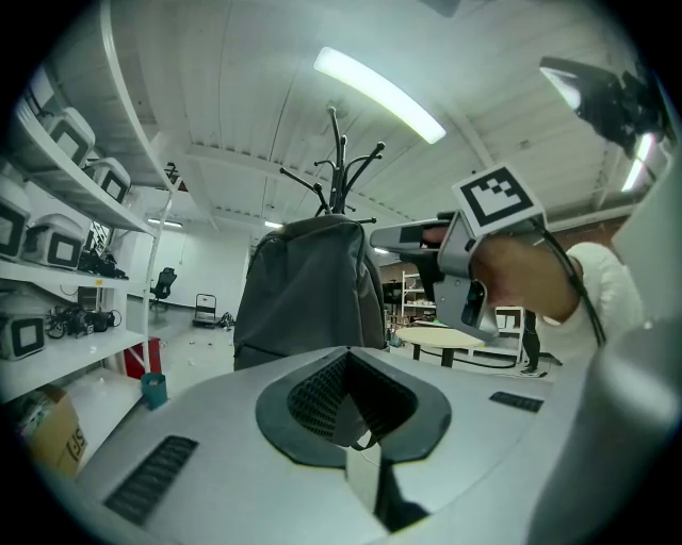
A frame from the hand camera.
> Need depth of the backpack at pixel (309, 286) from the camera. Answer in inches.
10.3in
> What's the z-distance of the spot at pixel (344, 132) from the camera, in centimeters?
146.5cm
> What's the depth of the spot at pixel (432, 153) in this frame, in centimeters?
155.6cm
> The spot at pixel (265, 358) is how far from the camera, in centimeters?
23.8cm
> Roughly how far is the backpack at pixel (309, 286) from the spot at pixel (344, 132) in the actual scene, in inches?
78.4in
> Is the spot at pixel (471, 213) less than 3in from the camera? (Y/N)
N
